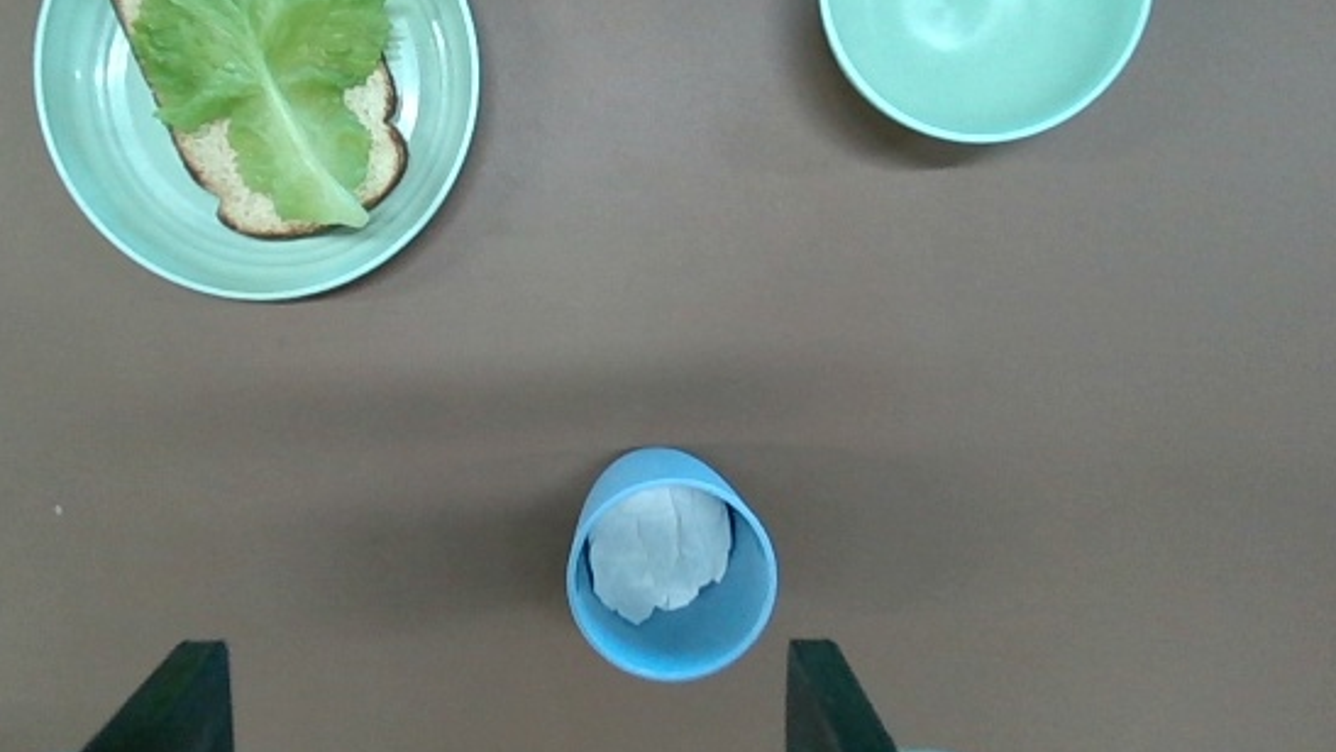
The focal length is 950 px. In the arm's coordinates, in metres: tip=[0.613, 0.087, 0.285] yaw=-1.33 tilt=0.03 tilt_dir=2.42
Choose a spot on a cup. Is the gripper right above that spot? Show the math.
Cup: at (680, 645)
Spot straight below the gripper: (564, 371)
Offset right in the image ≈ 0.048 m
Offset up in the image ≈ -0.099 m
Image right, in the arm's axes = (cos(yaw), sin(yaw)) = (cos(-1.33), sin(-1.33)) = (0.238, -0.971)
Image up, in the arm's axes = (-sin(yaw), cos(yaw)) = (0.971, 0.238)
Move = offset right × image right + offset up × image up = 0.048 × (0.238, -0.971) + (-0.099) × (0.971, 0.238) = (-0.085, -0.070) m
Target = tip + move = (0.613, 0.087) + (-0.085, -0.070) = (0.528, 0.017) m
Distance to move = √((-0.085)² + (-0.070)²) = 0.110 m
Lined up (within 0.02 m)? 0.110 ≥ 0.02, so no
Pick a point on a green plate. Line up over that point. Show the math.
Green plate: at (111, 147)
Spot straight below the gripper: (564, 371)
Offset right in the image ≈ -0.206 m
Offset up in the image ≈ 0.109 m
Image right, in the arm's axes = (cos(yaw), sin(yaw)) = (cos(-1.33), sin(-1.33)) = (0.238, -0.971)
Image up, in the arm's axes = (-sin(yaw), cos(yaw)) = (0.971, 0.238)
Move = offset right × image right + offset up × image up = -0.206 × (0.238, -0.971) + 0.109 × (0.971, 0.238) = (0.057, 0.226) m
Target = tip + move = (0.613, 0.087) + (0.057, 0.226) = (0.670, 0.313) m
Distance to move = √(0.057² + 0.226²) = 0.233 m
Already lined up (within 0.02 m)? 0.233 ≥ 0.02, so no
